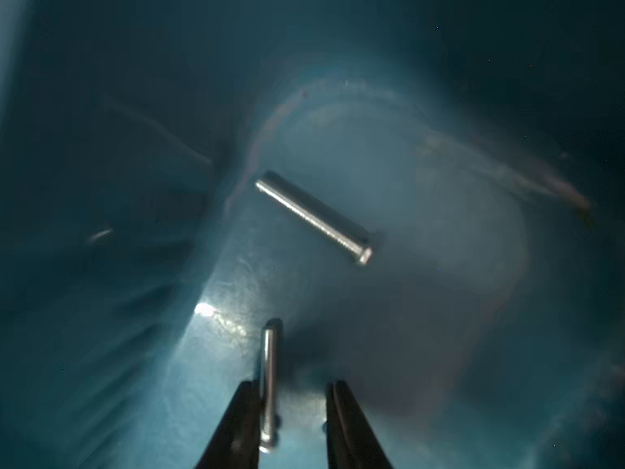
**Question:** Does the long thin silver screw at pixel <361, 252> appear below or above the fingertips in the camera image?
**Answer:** Above

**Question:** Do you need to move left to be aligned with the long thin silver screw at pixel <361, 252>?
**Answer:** No

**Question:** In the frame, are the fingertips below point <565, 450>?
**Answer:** No

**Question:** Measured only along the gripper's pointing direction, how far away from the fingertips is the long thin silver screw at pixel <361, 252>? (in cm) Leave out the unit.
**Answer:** 2

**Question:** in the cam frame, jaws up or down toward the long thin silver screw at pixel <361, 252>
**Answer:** up

